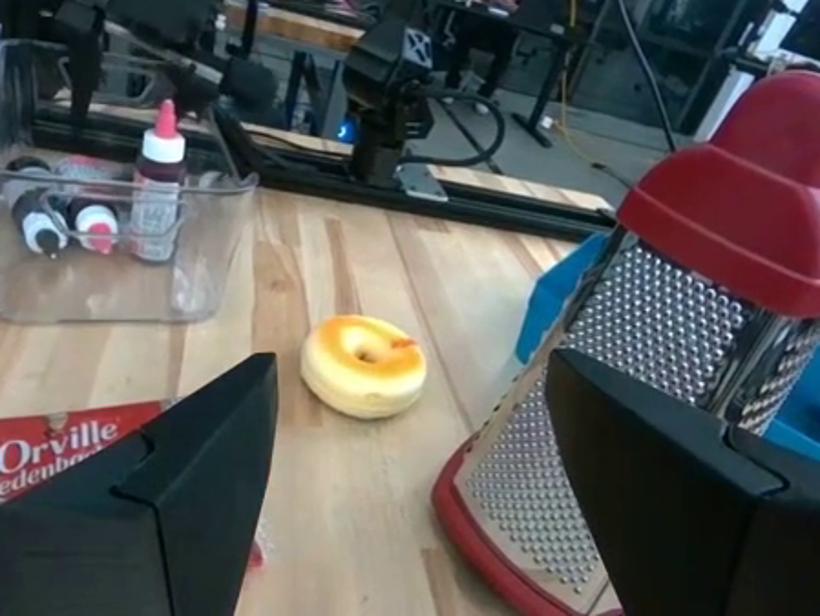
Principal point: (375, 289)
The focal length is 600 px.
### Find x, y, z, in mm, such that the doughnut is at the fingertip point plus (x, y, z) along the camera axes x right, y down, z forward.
(-16, 35, 266)

